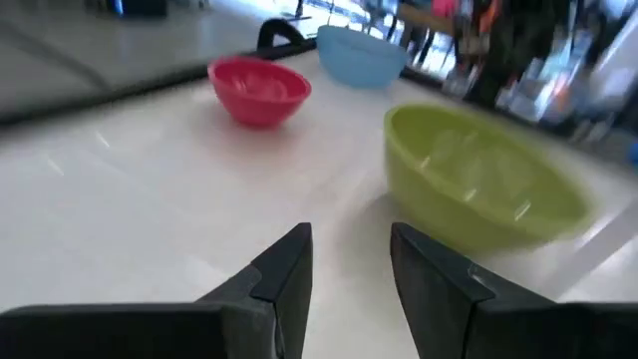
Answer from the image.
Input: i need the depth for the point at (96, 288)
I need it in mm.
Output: ~188 millimetres
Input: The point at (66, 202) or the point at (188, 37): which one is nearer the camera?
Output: the point at (66, 202)
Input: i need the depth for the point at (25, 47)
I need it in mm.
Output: ~2233 millimetres
